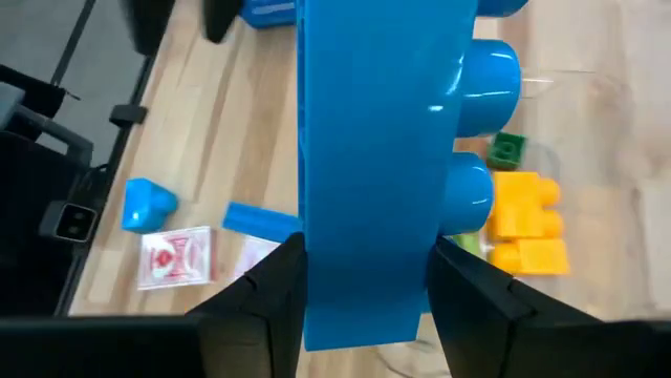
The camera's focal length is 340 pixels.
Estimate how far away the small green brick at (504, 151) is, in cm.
34.0
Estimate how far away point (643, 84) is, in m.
0.37
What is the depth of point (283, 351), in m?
0.07
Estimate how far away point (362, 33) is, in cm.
7.2
